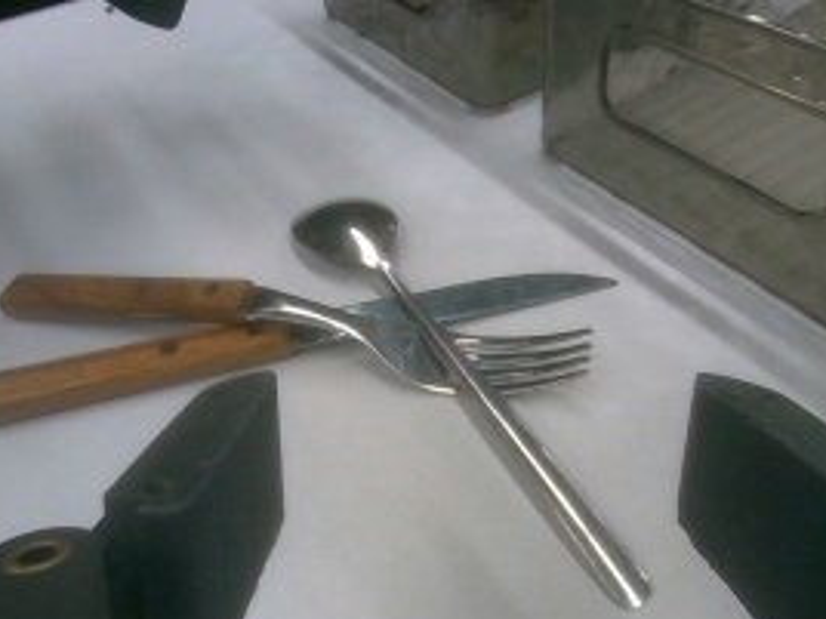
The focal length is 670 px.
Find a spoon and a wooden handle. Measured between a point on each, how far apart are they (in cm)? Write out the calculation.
Spoon: pixel (346, 229), depth ≈ 24.7 cm
Wooden handle: pixel (29, 392), depth ≈ 19.9 cm
Gap across the image ≈ 10.7 cm
Depth gap = 24.7 - 19.9 = 4.8 cm
Distance = √(gap across the image² + depth gap²) = √(10.7² + 4.8²) = 11.7 cm
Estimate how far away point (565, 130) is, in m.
0.249
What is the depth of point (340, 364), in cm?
20.9
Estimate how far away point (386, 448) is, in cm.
18.9
